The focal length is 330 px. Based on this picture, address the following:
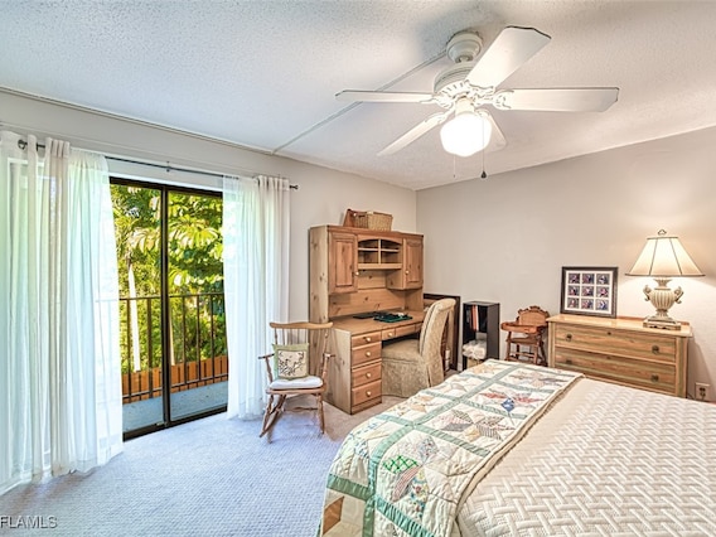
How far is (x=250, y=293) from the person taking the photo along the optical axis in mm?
3052

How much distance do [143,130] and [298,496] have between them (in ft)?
9.23

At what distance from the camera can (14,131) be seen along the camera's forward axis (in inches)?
85.4

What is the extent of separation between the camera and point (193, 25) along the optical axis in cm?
152

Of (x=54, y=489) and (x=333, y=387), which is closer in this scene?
(x=54, y=489)

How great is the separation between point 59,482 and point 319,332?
6.81ft

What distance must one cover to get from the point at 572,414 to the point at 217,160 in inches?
124

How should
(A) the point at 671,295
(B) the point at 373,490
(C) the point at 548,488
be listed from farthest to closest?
(A) the point at 671,295
(B) the point at 373,490
(C) the point at 548,488

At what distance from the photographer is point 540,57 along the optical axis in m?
1.64

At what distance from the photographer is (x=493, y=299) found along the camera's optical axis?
3881 mm

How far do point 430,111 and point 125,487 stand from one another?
316 cm

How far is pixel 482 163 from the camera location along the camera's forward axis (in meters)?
3.48

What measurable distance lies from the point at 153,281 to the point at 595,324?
386 centimetres

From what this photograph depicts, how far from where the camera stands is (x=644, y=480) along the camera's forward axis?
1037 mm

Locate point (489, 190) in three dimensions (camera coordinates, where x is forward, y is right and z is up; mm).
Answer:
(3911, 1599, 934)

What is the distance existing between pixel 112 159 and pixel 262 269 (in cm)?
136

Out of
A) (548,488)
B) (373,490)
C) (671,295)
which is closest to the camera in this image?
(548,488)

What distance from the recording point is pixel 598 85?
1.89 m

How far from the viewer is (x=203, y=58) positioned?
176cm

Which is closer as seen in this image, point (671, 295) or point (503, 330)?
point (671, 295)

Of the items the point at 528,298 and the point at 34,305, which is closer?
the point at 34,305

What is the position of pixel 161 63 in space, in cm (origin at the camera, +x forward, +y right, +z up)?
(181, -104, 109)

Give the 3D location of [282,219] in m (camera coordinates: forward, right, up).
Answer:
(3.26, -0.72, 0.47)
